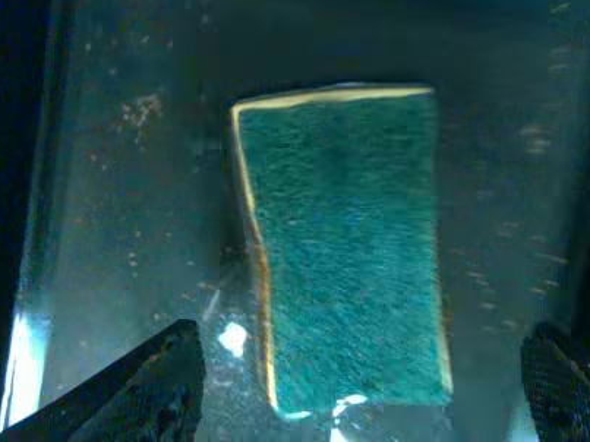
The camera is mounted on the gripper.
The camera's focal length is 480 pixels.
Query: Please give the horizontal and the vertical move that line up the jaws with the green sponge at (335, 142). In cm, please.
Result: 0.7 left, 2.6 up
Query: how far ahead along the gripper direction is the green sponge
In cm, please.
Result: 4.6
